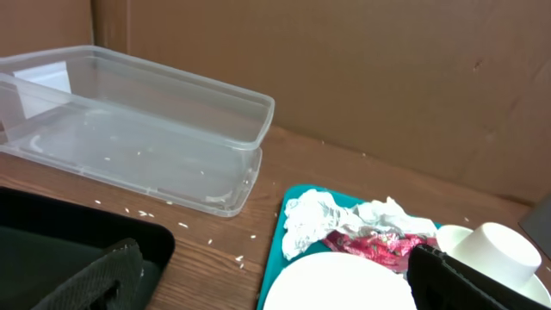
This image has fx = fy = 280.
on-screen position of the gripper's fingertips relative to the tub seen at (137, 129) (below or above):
below
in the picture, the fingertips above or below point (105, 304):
above
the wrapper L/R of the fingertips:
right
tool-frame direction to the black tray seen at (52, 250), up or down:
down
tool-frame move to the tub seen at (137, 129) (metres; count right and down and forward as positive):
-0.152, 0.036, 0.215
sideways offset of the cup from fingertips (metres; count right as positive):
0.227
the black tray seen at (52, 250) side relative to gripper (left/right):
left
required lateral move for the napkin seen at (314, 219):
right
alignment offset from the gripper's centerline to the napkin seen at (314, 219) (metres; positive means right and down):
0.048, 0.153
